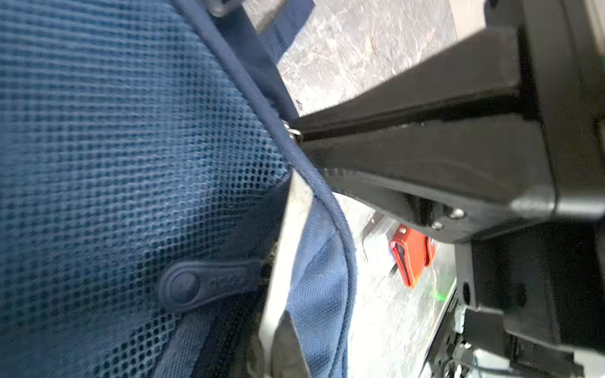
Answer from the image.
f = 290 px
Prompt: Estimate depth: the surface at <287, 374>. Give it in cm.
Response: I'd estimate 7.0 cm.

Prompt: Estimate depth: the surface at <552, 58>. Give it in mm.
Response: Approximately 68 mm.

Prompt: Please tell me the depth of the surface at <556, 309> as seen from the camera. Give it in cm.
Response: It's 8.3 cm away.

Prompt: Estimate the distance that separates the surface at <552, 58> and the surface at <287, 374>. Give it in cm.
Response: About 8.7 cm apart.

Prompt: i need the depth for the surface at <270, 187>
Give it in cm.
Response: 9.0 cm from the camera.

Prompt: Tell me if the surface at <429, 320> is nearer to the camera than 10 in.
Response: No.

